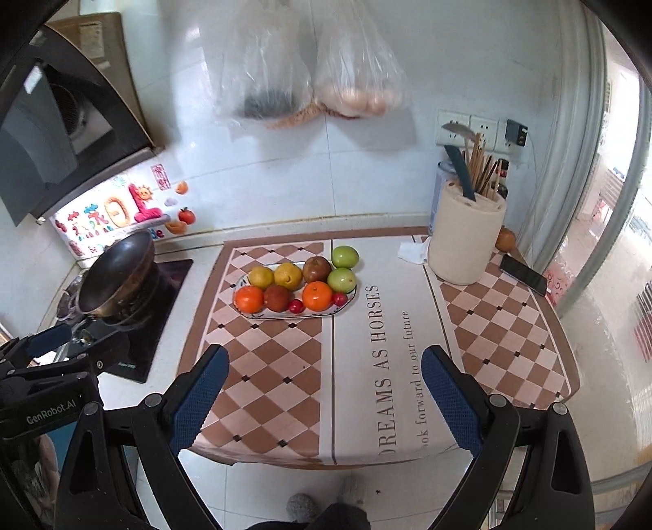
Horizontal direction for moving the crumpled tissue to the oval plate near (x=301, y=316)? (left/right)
Left.

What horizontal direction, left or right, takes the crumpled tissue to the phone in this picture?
Right.

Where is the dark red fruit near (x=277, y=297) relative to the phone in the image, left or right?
Left.

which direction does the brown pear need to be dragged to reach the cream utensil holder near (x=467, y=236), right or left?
Right.

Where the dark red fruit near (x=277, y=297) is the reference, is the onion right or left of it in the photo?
Right.

